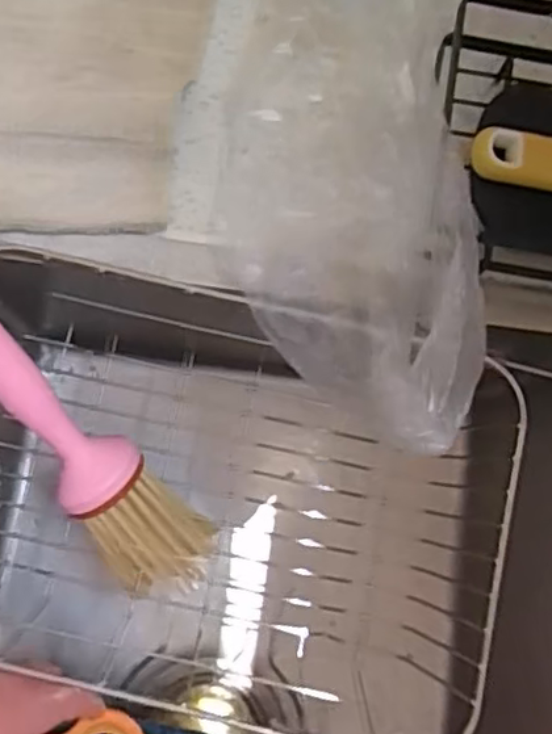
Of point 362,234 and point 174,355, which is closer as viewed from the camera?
point 362,234

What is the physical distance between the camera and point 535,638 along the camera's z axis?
52.8cm

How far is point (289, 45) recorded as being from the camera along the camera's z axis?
1.413ft

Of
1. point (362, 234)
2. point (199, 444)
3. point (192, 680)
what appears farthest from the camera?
point (192, 680)

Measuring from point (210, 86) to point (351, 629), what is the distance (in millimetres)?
326

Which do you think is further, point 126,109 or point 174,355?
point 174,355

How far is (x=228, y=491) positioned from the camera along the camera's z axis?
0.484 m

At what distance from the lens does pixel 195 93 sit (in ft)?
1.429

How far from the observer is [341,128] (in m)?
0.428

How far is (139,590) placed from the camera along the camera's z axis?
47.5 cm

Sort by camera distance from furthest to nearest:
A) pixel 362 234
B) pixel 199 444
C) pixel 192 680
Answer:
pixel 192 680, pixel 199 444, pixel 362 234

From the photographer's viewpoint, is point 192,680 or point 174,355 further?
point 192,680

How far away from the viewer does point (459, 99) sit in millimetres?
420

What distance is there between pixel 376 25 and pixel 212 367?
0.216 metres

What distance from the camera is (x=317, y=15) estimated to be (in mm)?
433

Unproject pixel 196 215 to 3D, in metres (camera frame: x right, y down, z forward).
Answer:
(-0.043, -0.082, 0.426)

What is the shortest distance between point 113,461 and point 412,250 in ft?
0.639

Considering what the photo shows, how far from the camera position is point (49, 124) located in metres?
0.414

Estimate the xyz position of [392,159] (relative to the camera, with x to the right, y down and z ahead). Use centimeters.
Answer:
(5.9, -10.6, 40.7)

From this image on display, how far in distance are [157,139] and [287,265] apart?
0.099 m

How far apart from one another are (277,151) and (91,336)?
0.159 m

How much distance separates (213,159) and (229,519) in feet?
0.698

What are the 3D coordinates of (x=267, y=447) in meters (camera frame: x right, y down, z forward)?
(-0.005, 0.048, 0.485)
